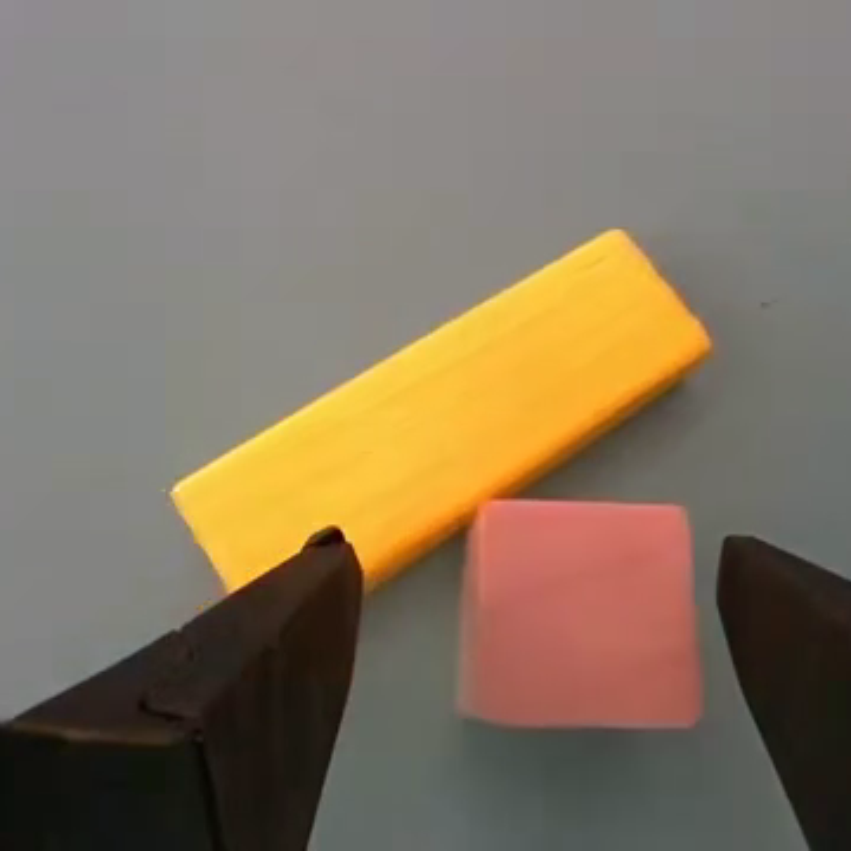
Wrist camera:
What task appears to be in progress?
Grasping or releasing a block
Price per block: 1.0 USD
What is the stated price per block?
The stated price is 1.0 USD per block.
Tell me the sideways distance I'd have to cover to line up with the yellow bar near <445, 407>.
1.5 centimetres left
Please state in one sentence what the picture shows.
The picture shows a dark two-fingered gripper positioned around a pink cube, next to a long yellow block on a grey surface.
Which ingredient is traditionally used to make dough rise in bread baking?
Yeast
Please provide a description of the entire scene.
A yellow rectangular block lies diagonally on a plain grey surface, with a pink cube close beside it. Two dark gripper fingers extend into view from the lower part of the image, one on either side of the cube.
